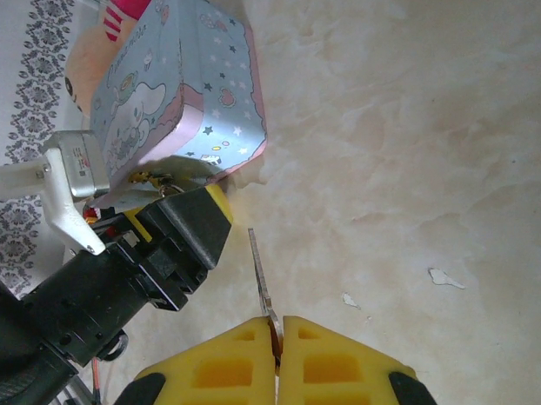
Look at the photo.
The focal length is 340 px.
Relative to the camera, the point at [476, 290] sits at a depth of 5.8 inches.
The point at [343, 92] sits 8.4 inches from the camera.
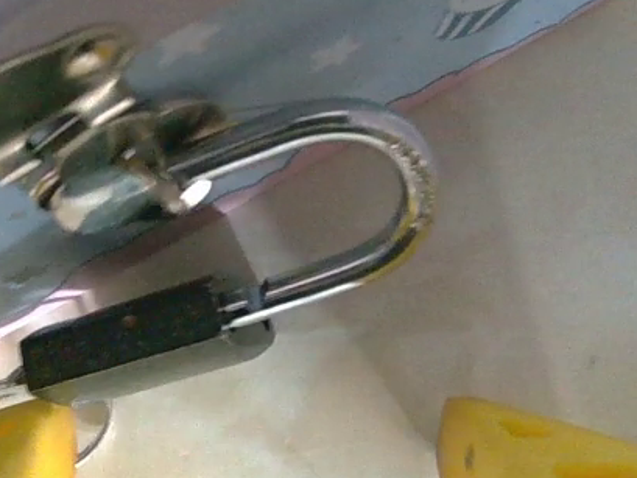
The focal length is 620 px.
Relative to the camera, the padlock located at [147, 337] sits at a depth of 3.4 inches.
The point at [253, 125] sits 2.7 inches from the camera.
